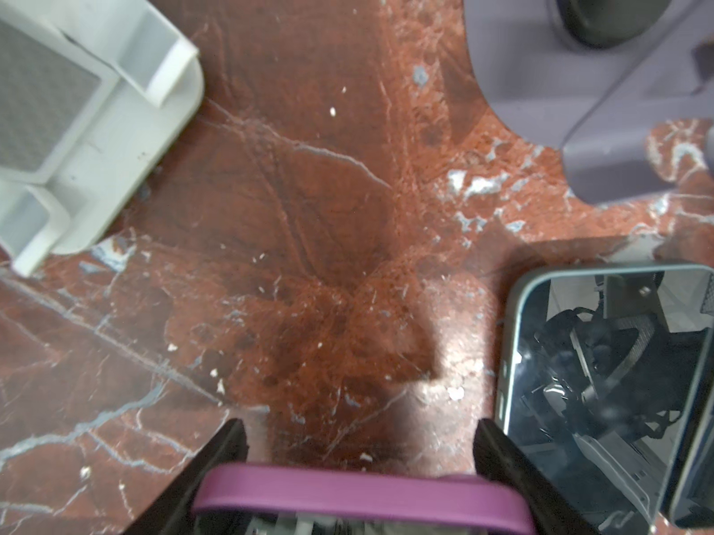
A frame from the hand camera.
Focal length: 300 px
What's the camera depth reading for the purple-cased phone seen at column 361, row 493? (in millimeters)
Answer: 59mm
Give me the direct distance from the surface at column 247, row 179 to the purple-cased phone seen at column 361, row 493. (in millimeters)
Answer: 81mm
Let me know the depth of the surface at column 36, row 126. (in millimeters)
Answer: 68mm
